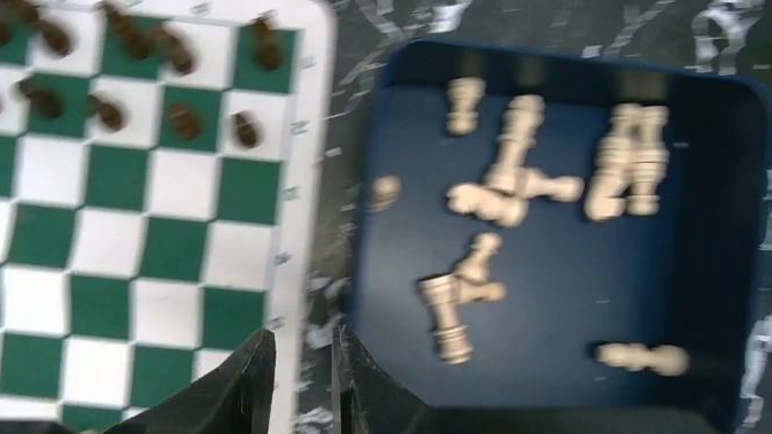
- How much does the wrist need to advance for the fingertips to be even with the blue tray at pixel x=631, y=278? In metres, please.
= 0.097
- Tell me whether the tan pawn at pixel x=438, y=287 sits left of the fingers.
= No.
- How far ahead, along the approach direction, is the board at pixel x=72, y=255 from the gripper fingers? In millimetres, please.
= 107
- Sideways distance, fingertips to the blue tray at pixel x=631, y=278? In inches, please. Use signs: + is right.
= 7.2
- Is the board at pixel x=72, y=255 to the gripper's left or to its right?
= left
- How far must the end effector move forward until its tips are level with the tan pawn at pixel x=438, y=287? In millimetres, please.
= 83
